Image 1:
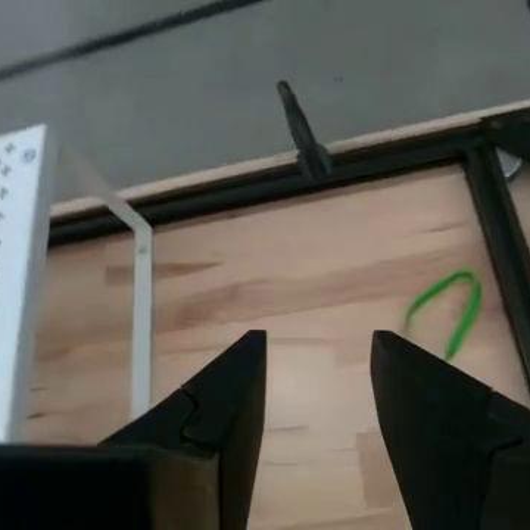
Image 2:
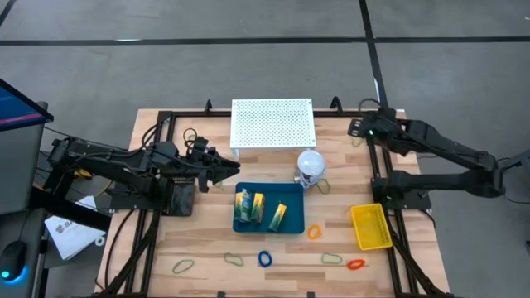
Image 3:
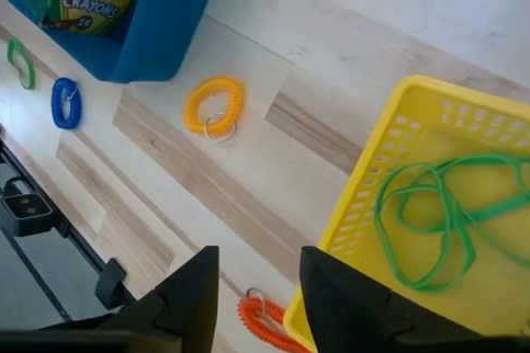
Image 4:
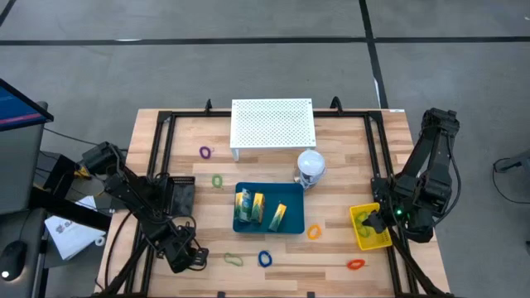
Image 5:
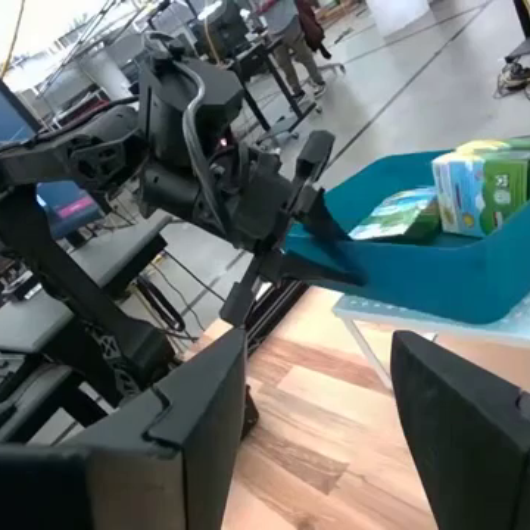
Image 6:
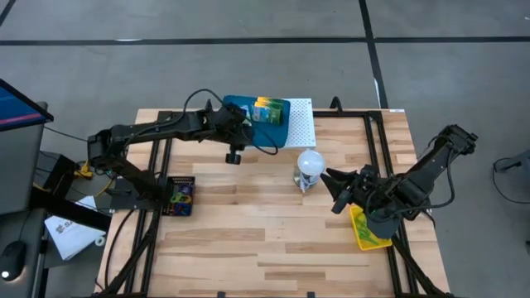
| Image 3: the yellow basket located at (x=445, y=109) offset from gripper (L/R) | 9.6 cm right |
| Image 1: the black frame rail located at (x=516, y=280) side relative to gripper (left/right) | Right |
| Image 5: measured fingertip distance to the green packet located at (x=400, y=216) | 40.7 cm |
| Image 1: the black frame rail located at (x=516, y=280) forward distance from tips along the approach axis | 19.8 cm |
